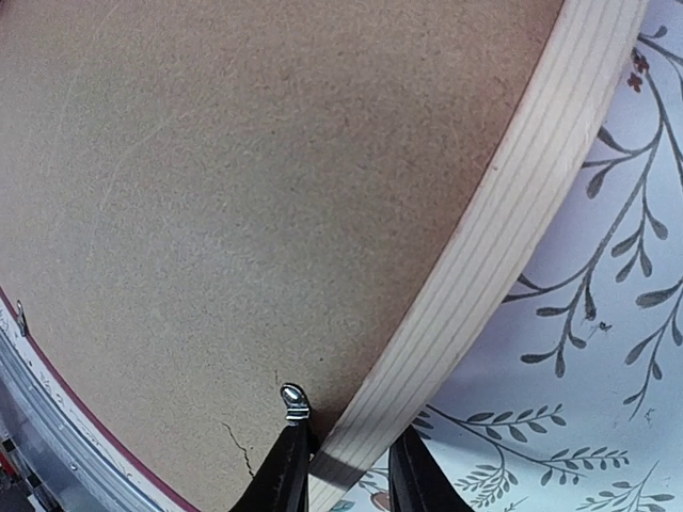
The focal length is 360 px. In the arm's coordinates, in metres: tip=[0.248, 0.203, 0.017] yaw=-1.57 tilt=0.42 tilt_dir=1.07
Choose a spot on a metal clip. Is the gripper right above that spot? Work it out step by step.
Metal clip: at (292, 395)
Spot straight below the gripper: (348, 439)
Gap right in the picture ≈ -0.018 m
Gap up in the picture ≈ 0.009 m
Picture right, in the arm's axes = (cos(yaw), sin(yaw)) = (cos(-1.57), sin(-1.57)) = (0.001, -1.000)
Picture up, in the arm's axes = (-sin(yaw), cos(yaw)) = (1.000, 0.001)
Move = gap right × picture right + gap up × picture up = -0.018 × (0.001, -1.000) + 0.009 × (1.000, 0.001) = (0.009, 0.018) m
Target = tip + move = (0.248, 0.203) + (0.009, 0.018) = (0.257, 0.221) m
Distance to move = √(0.009² + 0.018²) = 0.02012 m
Lined up (within 0.02 m)? 0.02012 ≥ 0.02, so no
